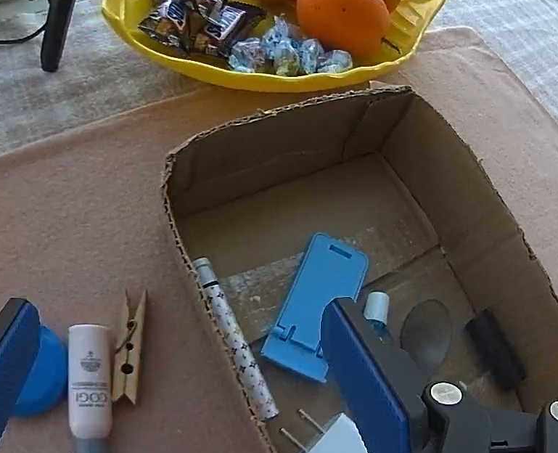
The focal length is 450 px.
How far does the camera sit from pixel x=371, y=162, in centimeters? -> 29.1 cm.
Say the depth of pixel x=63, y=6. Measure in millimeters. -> 247 mm.
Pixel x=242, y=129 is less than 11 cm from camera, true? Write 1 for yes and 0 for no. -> 0
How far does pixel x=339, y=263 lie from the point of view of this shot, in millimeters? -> 243 mm.
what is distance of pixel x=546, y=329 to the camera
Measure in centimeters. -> 21.7 cm.
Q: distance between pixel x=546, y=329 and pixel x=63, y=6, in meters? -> 0.362 m.
